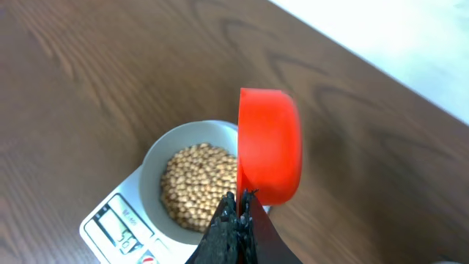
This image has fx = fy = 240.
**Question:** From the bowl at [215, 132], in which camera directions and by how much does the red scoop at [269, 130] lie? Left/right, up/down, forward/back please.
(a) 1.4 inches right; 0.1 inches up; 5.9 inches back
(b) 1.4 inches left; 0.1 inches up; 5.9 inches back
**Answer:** (a) 1.4 inches right; 0.1 inches up; 5.9 inches back

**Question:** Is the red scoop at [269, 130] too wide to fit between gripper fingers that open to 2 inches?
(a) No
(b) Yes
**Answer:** (a) No

